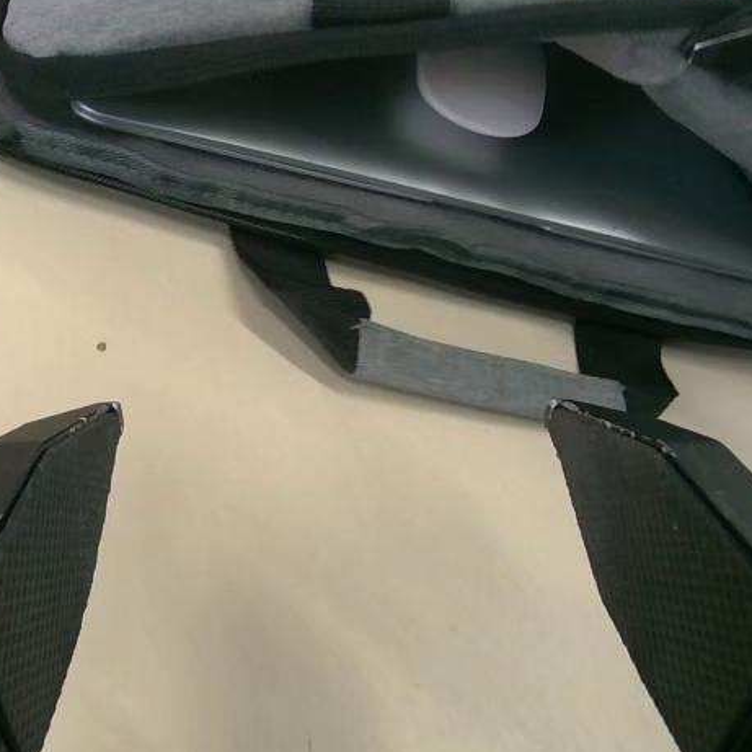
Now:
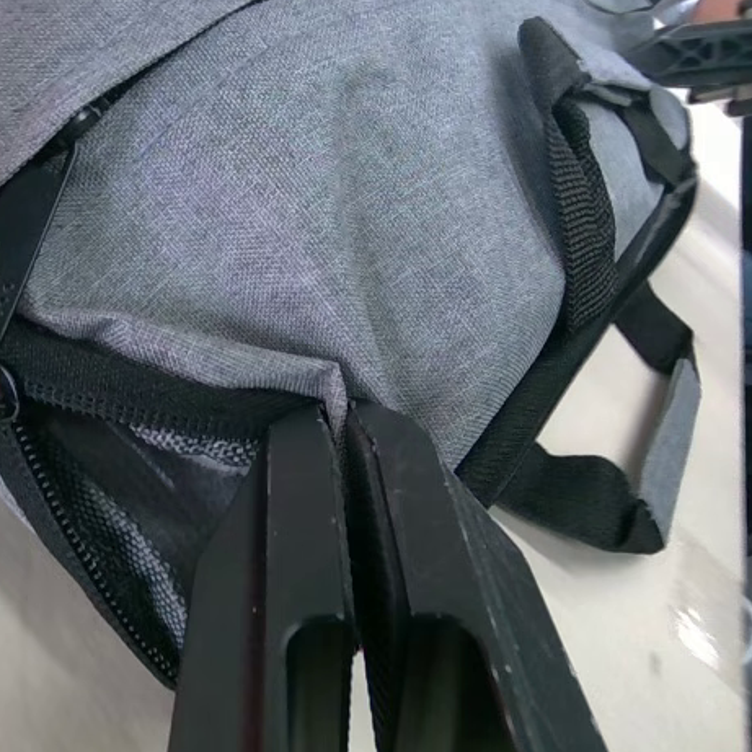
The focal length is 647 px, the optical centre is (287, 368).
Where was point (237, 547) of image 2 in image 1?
on the gripper
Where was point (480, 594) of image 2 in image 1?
on the gripper
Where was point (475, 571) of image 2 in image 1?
on the gripper
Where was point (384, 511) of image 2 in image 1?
on the gripper
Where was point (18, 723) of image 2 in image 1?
out of view
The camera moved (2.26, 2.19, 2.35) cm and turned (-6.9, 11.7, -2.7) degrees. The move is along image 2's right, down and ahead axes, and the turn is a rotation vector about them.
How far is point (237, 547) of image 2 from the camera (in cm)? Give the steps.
Match in image 1: it moves with the camera, so can't triangulate
Depth by eye: about 6.5 cm
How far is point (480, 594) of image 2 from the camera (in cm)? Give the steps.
Match in image 1: it moves with the camera, so can't triangulate
Depth by eye: about 5.7 cm
